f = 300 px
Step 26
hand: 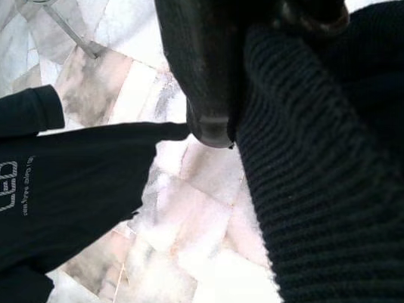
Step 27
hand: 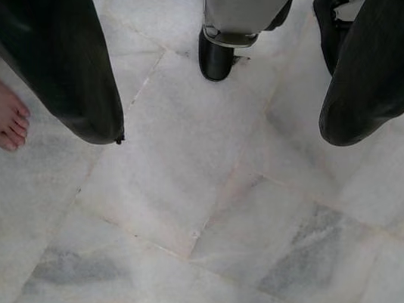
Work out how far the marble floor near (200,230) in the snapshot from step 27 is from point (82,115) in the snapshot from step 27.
Around 616 millimetres.
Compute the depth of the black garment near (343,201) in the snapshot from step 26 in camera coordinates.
Around 58 millimetres.
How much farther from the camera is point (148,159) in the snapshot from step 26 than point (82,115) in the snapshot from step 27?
586 millimetres.
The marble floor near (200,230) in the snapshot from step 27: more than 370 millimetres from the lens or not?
Yes.
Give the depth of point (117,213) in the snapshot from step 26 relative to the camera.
Around 710 millimetres.
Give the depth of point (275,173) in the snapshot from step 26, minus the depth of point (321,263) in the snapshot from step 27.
-623 millimetres.
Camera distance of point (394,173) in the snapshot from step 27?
Around 685 millimetres.
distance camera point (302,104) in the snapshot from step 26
Around 67 millimetres.
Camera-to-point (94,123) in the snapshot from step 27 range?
Around 83 millimetres.
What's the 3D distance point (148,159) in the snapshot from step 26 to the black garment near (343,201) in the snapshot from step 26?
Around 621 millimetres.
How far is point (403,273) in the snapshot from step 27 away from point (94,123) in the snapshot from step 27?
Around 871 millimetres.
